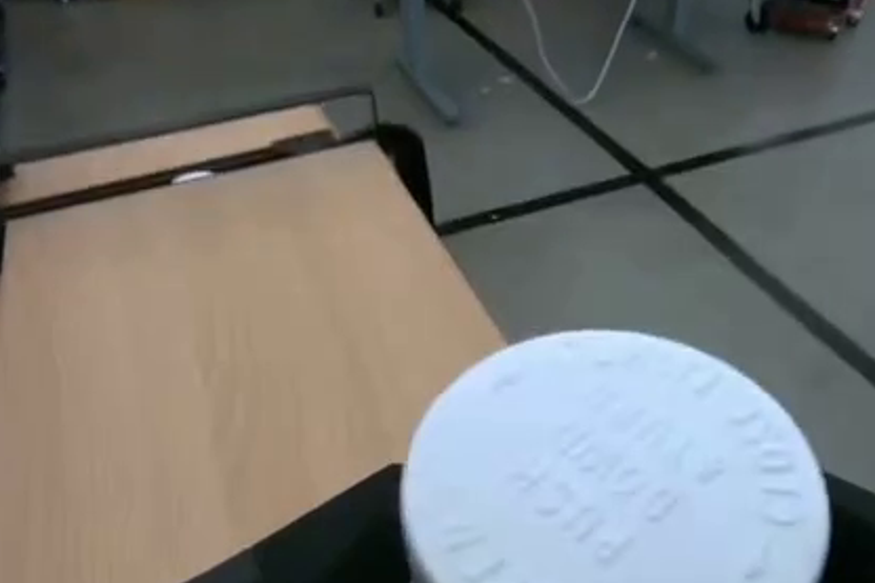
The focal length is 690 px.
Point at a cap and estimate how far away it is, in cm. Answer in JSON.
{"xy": [615, 495], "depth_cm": 8.1}
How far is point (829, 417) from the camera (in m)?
1.514
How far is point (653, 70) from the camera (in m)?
2.797
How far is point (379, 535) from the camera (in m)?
0.086
